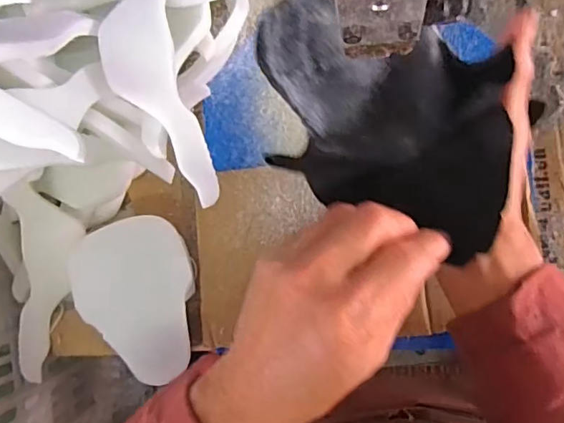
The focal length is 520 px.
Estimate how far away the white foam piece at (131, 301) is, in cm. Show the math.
Opposite edges: (144, 216), (144, 384)
Real size: about 14.9 cm
Size in the image = 384 - 216 = 168 px
Depth = focal length * real size / size in the image = 520 * 14.9 / 168 = 46.1 cm
